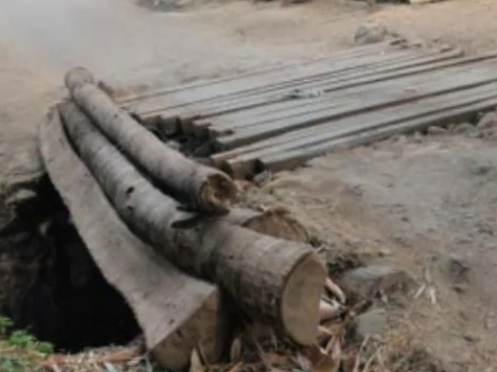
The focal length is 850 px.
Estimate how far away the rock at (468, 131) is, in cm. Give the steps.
Edge pixels: (454, 127), (481, 133)
Real size ~ 17.6 cm
Apparent size = sqrt((481 - 454)**2 + (133 - 127)**2) = 28 px
Depth = focal length * real size / apparent size = 850 * 17.6 / 28 = 534.3 cm
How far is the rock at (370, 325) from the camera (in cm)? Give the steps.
Edge pixels: (352, 324), (386, 324)
Real size ~ 12.6 cm
Apparent size = 386 - 352 = 34 px
Depth = focal length * real size / apparent size = 850 * 12.6 / 34 = 315.0 cm
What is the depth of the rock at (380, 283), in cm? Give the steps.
Edge pixels: (340, 287), (410, 274)
Real size ~ 27.9 cm
Apparent size = sqrt((410 - 340)**2 + (287 - 274)**2) = 71 px
Depth = focal length * real size / apparent size = 850 * 27.9 / 71 = 334.0 cm
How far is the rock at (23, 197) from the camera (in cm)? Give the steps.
Edge pixels: (6, 203), (35, 191)
Real size ~ 22.0 cm
Apparent size = sqrt((35 - 6)**2 + (203 - 191)**2) = 31 px
Depth = focal length * real size / apparent size = 850 * 22.0 / 31 = 603.2 cm
